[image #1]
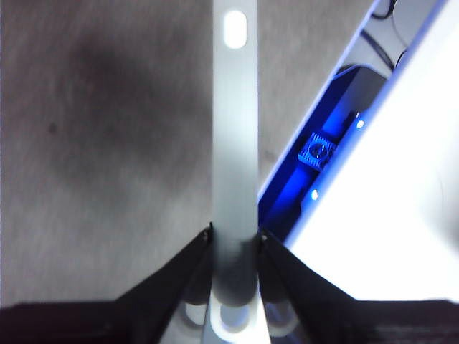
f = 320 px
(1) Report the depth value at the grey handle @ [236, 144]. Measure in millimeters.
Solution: It's about 118 mm away.
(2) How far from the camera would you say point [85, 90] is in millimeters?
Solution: Around 234 mm.
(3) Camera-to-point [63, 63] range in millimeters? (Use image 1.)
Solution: Close to 232 mm.
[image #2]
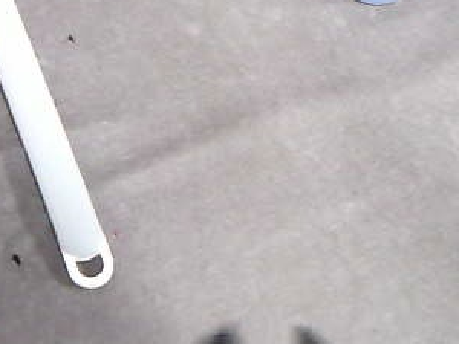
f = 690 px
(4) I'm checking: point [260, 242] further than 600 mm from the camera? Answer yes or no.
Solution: No
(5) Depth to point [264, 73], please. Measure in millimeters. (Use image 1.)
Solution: About 234 mm from the camera.
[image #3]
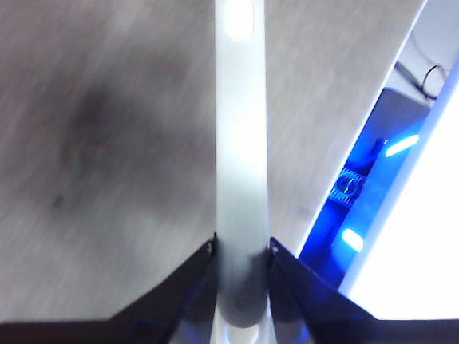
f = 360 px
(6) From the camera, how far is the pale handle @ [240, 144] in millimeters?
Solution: 118 mm from the camera.
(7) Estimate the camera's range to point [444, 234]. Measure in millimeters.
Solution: Its depth is about 226 mm.
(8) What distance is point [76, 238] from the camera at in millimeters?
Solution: It's 237 mm away.
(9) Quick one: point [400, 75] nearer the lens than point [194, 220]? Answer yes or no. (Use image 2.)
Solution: No
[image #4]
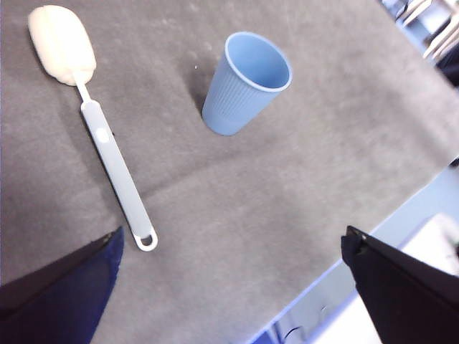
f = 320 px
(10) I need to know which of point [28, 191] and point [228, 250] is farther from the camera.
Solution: Point [228, 250] is further.
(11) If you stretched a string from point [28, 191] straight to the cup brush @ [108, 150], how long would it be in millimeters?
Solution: My estimate is 78 mm.
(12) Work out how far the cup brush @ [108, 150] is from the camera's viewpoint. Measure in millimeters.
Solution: That's 325 mm.
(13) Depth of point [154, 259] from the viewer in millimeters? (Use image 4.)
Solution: Somewhere near 312 mm.
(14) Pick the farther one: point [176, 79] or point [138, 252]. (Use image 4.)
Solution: Point [176, 79], it's more distant.
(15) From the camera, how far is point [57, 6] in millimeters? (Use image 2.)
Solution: About 367 mm from the camera.
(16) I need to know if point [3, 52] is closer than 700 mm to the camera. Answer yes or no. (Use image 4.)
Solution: Yes
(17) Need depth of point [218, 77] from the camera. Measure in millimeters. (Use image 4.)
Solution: It's about 355 mm away.
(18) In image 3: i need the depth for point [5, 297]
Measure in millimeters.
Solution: Around 237 mm.
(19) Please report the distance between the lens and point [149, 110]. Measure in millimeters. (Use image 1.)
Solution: I'd estimate 235 mm.
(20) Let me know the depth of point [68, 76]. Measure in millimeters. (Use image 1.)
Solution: Approximately 233 mm.
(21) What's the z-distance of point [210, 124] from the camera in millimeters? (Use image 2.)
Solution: Maybe 353 mm.
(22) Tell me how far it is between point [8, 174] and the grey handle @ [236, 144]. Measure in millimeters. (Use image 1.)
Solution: Roughly 204 mm.
